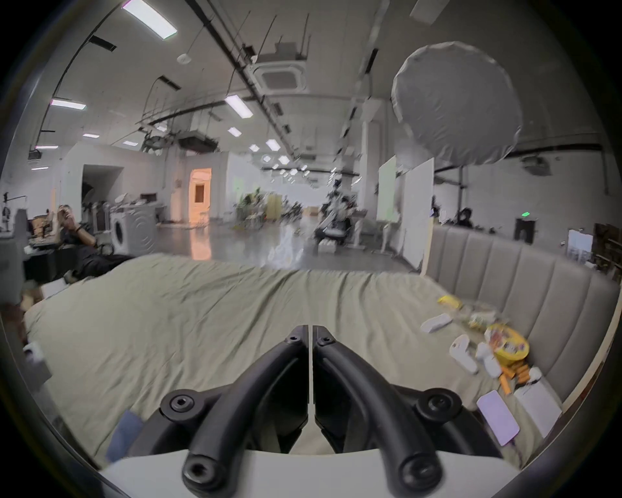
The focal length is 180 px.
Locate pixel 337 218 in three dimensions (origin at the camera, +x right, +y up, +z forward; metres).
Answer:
(0.607, 0.727, 4.260)

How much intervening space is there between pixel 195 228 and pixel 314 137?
5889mm

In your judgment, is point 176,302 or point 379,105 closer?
point 176,302

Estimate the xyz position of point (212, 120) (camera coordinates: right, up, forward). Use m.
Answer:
(-3.844, 4.975, 5.312)

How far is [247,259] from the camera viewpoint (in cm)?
296.1

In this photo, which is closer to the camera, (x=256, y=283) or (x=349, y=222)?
(x=256, y=283)

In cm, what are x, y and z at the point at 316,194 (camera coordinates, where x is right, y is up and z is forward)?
(18.8, 218.0, 706.0)

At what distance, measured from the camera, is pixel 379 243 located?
4807 millimetres

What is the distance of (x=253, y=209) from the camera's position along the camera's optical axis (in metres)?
6.326

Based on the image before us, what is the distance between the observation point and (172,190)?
5.675m

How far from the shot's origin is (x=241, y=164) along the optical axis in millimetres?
6928

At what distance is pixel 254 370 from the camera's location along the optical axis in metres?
0.063

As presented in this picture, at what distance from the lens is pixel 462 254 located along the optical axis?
0.693 m

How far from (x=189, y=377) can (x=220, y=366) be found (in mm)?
82

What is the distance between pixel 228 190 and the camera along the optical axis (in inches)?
254.72

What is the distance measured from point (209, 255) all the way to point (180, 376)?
3098 mm

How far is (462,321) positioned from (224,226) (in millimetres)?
6564

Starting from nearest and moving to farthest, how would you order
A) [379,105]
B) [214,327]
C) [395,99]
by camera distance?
[214,327], [395,99], [379,105]

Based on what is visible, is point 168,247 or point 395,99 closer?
point 395,99

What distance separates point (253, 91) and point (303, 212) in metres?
4.660

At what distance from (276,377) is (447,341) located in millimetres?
641

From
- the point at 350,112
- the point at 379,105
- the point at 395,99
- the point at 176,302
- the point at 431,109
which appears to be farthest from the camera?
the point at 350,112

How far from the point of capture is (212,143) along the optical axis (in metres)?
5.751
